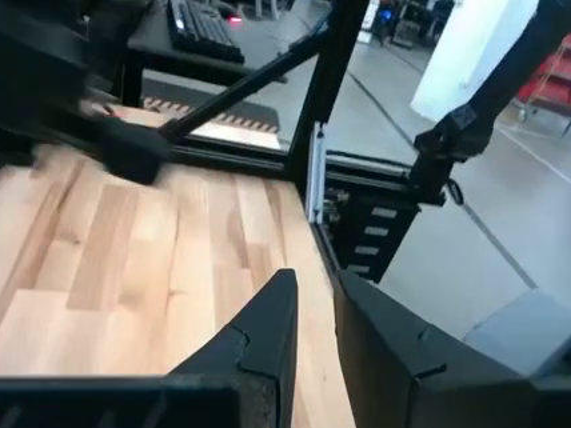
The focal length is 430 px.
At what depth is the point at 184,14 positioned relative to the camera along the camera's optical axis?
1.069m

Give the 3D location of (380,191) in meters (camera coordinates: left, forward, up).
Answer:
(-0.161, 0.736, 0.038)

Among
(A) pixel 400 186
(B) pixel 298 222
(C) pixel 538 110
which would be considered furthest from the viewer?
(C) pixel 538 110

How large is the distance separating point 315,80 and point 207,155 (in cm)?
19.4

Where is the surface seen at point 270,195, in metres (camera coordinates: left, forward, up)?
(0.023, 0.642, 0.028)

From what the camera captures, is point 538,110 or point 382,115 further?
point 538,110

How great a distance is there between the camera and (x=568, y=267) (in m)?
2.702

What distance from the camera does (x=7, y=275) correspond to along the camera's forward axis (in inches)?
15.19

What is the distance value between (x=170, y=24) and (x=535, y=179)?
3.925 metres

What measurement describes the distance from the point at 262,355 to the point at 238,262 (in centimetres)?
43.6

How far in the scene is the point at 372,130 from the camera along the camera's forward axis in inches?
143.77

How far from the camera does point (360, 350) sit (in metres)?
0.083

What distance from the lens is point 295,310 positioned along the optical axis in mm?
88

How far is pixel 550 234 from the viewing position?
3050mm

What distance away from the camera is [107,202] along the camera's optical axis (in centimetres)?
51.8

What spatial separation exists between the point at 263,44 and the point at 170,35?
258mm

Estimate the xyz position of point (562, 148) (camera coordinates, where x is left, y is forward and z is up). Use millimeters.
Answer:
(-3304, 5178, 781)

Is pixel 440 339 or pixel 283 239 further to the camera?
pixel 283 239

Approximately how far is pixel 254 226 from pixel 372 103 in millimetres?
4081

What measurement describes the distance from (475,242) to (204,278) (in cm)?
251.1

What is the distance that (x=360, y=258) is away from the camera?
2.603 feet

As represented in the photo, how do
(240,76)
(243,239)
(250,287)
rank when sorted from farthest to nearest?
(240,76) > (243,239) > (250,287)

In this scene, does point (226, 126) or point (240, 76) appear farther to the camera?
point (240, 76)
